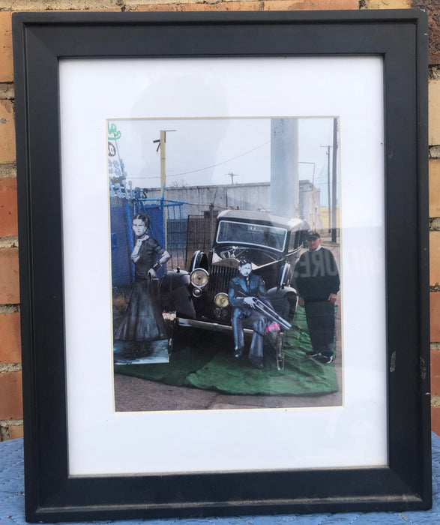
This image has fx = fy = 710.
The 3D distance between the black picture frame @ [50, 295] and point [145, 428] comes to 0.141m.
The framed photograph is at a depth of 0.626m.
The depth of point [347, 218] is 0.624m.
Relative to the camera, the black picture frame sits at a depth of 0.610m.
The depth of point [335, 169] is 0.621m.
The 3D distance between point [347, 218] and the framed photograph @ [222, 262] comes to 0.115m.
